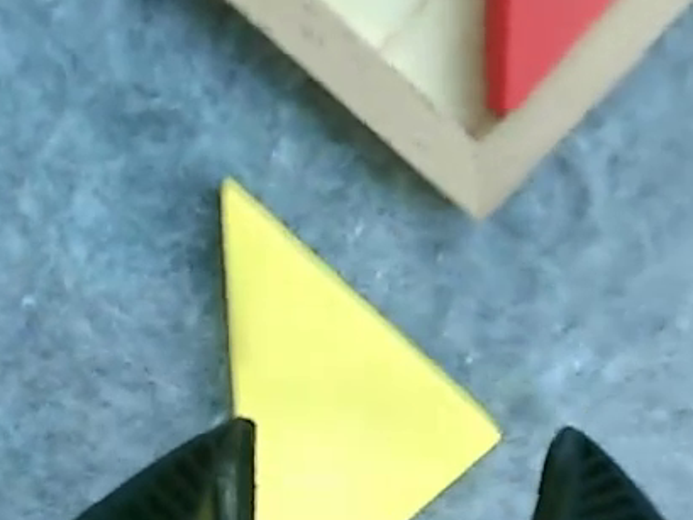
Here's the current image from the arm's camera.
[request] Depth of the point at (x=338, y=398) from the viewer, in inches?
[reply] 5.3
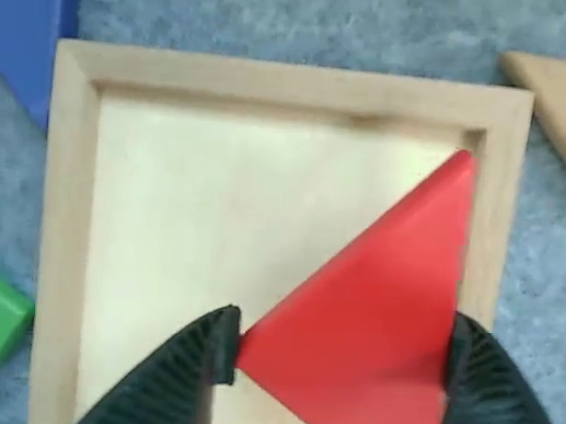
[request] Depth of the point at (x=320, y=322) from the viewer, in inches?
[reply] 4.2
